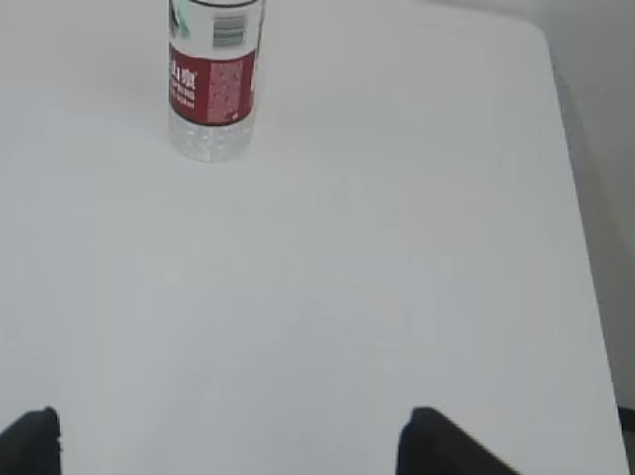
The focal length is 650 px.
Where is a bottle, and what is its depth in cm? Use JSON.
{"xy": [217, 33], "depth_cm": 40.7}
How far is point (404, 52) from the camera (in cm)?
60.7
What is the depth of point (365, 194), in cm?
49.3
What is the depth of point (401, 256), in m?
0.46
